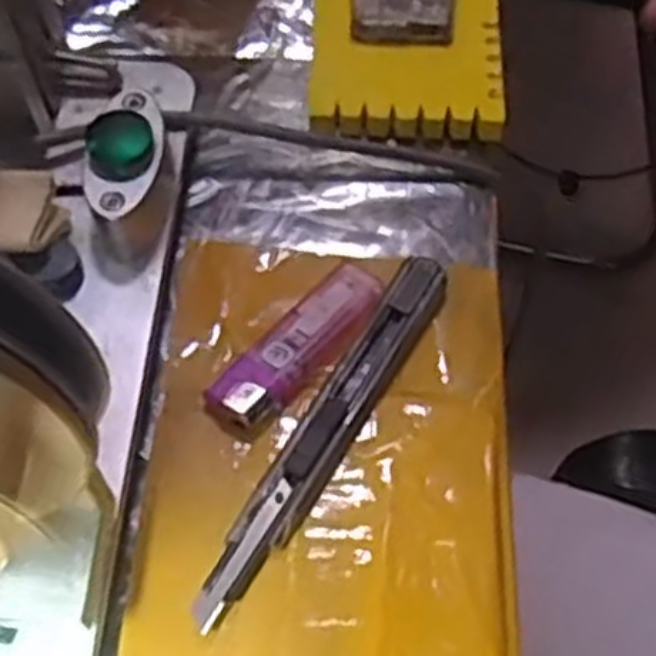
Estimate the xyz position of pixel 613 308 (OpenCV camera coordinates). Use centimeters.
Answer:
(39.3, -2.5, 136.2)

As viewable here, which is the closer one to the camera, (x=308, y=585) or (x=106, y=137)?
(x=308, y=585)

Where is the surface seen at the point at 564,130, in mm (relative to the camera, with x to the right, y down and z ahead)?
(275, -227, 1176)

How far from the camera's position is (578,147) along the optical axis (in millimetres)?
1185

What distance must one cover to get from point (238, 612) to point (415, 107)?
220 mm

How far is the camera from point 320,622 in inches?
12.53

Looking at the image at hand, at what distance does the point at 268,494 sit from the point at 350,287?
0.089 m

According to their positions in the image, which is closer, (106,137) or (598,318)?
(106,137)

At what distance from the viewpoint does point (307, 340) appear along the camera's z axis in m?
0.364

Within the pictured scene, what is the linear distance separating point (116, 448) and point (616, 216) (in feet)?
3.418

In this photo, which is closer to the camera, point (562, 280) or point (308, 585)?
point (308, 585)

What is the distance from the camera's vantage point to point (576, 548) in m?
0.498

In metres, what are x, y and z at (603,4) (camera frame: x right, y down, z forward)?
(0.286, -0.330, 1.056)

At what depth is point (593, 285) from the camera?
1.358 metres

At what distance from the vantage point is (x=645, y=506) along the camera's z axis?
20.38 inches

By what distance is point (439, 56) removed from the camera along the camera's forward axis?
441 millimetres

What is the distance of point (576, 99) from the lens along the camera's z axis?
1.149 meters

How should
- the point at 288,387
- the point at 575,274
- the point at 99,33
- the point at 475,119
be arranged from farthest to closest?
the point at 575,274 > the point at 99,33 > the point at 475,119 > the point at 288,387

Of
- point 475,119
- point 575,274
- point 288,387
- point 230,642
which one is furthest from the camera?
point 575,274

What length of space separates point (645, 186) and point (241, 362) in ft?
3.184

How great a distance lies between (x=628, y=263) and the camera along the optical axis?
133.0 centimetres

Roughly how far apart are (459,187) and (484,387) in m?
0.092

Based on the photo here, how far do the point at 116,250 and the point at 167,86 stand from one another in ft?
0.271
